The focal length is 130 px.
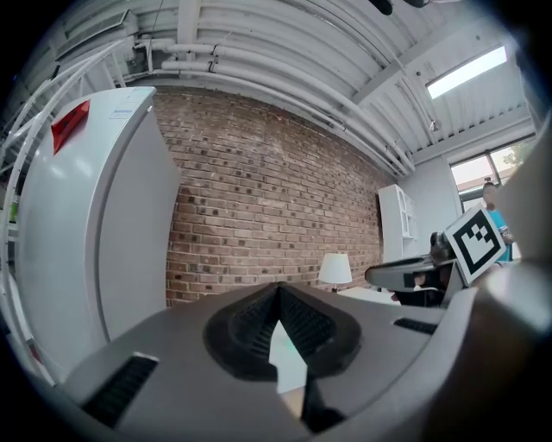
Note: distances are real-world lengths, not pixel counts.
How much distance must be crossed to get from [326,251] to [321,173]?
0.722 m

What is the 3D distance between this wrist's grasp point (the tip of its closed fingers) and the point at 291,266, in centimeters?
85.0

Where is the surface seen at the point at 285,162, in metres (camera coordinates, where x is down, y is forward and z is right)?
(-0.484, 1.028, 0.073)

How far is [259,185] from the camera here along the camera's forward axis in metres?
0.904

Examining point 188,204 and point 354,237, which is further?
point 354,237

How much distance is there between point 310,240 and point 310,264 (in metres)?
0.190

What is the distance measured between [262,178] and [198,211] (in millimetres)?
491

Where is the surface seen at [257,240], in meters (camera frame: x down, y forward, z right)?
(0.128, 0.844, -0.129)

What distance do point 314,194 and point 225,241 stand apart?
80.2cm

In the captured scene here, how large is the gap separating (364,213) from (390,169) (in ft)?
5.604

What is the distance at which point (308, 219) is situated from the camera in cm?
103.0

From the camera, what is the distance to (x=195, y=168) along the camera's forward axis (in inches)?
29.25

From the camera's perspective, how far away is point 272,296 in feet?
0.308

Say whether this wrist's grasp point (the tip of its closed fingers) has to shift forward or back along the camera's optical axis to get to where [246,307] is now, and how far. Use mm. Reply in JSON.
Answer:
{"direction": "back", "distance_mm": 44}

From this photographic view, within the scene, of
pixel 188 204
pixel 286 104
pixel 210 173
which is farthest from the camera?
pixel 286 104

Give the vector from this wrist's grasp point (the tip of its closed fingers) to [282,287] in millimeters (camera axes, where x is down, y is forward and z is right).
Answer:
(0, -12, -4)

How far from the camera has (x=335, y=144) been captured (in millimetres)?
1373

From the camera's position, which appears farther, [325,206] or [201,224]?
[325,206]

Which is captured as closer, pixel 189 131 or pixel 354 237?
pixel 189 131

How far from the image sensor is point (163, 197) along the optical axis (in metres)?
0.471

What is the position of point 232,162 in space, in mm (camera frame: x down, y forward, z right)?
(-411, 848, -314)

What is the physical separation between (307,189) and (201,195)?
809mm

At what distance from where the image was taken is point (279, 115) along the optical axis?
109.8cm

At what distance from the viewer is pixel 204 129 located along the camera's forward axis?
79.5 centimetres

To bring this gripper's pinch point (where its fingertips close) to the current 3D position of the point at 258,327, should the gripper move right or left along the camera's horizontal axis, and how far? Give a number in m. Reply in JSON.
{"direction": "left", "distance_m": 0.021}

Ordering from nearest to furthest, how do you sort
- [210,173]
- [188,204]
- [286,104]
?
[188,204], [210,173], [286,104]

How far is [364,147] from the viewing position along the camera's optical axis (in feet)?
5.369
